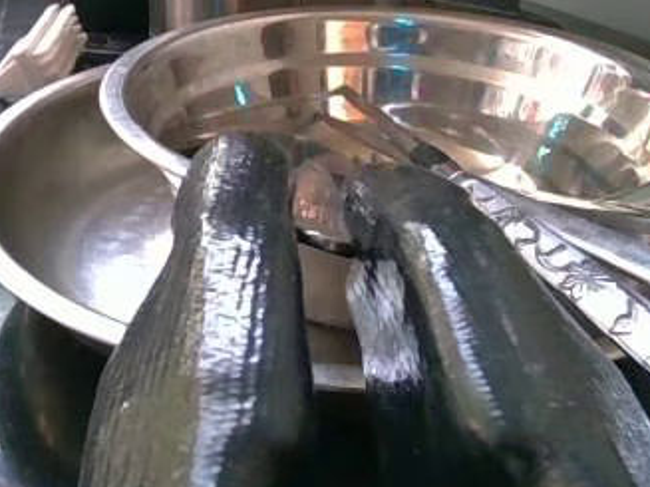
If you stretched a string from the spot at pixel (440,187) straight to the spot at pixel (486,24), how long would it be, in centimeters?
~18.3 centimeters.

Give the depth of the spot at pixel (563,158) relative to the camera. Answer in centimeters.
~23.1 centimeters.

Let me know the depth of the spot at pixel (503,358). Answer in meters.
~0.065 meters.

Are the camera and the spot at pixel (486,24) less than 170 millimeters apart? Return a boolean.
False

